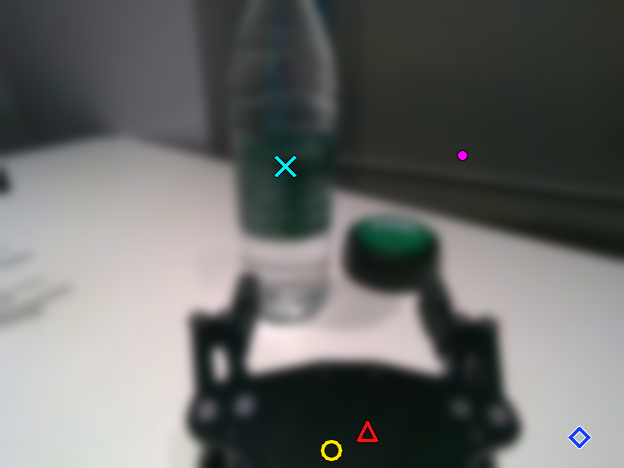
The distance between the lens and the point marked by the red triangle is 3.7 in.
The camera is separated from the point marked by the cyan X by 8.2 in.
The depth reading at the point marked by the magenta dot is 31.6 in.
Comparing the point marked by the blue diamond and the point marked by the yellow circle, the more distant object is the point marked by the blue diamond.
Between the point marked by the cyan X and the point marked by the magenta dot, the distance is 27.2 in.
